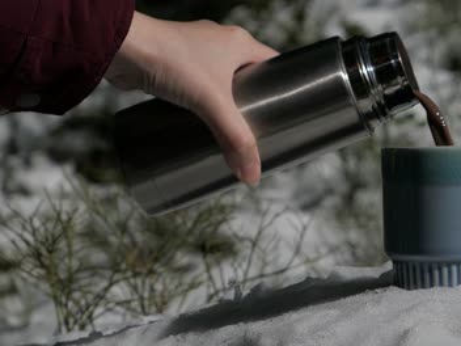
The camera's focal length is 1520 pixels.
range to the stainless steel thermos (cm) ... 104.5
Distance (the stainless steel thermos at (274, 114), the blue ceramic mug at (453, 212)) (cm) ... 15.4
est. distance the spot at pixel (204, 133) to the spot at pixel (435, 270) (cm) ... 19.3
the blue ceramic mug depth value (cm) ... 96.7
